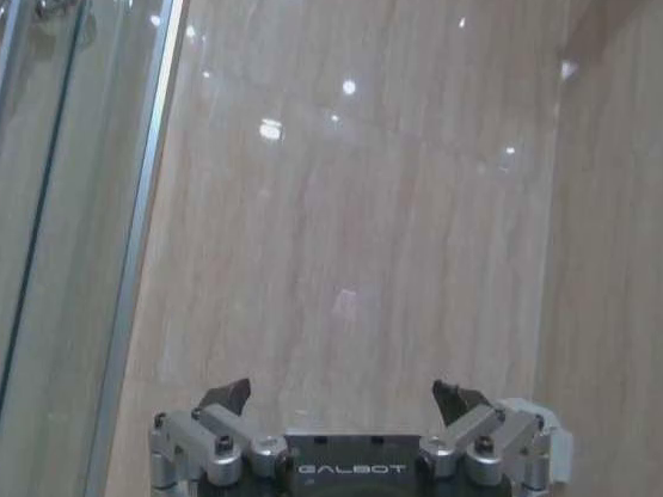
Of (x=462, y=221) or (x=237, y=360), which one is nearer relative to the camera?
(x=237, y=360)

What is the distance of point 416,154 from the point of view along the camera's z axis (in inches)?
41.73

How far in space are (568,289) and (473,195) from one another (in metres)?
0.304

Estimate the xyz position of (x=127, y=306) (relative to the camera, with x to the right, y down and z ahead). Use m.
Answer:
(-0.452, 0.097, 0.844)

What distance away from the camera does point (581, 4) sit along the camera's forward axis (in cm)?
115.5

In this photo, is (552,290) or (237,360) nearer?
(237,360)

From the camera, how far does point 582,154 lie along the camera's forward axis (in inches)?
41.34

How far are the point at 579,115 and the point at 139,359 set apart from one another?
1.229m

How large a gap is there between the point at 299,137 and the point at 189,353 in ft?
1.556

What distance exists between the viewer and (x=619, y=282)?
0.869 meters

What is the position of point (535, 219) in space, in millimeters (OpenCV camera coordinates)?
(577, -61, 1106)

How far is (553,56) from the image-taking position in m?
1.176

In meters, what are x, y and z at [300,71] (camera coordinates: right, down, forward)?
(-0.083, -0.343, 1.019)

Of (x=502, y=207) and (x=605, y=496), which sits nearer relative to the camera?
(x=605, y=496)

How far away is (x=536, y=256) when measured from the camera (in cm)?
109.4

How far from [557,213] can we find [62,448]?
4.141 feet

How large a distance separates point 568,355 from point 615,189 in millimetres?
321

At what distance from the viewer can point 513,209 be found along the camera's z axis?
1.097 m

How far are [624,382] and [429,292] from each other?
43.6 centimetres

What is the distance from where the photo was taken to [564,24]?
119.6cm

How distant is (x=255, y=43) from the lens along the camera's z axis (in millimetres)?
1001
